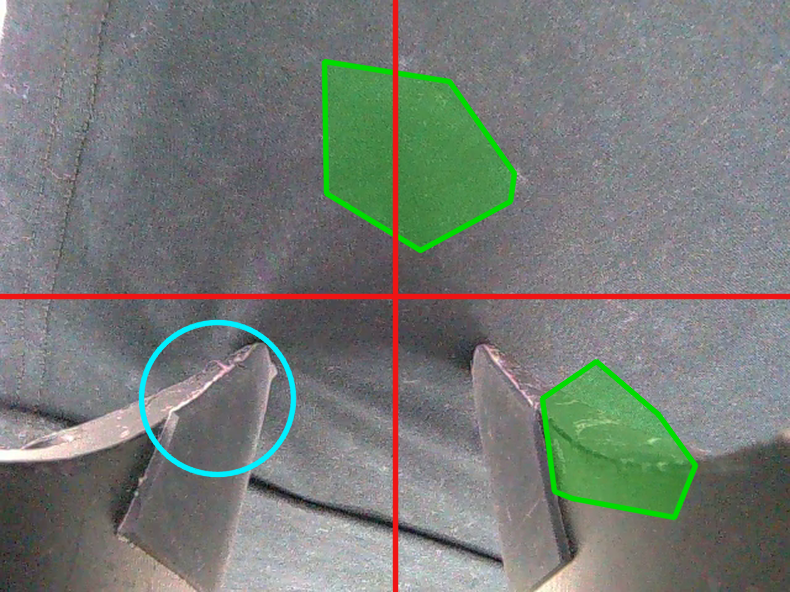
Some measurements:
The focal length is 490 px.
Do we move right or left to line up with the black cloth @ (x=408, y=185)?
right

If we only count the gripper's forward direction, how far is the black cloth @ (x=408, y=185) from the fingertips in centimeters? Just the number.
1.8

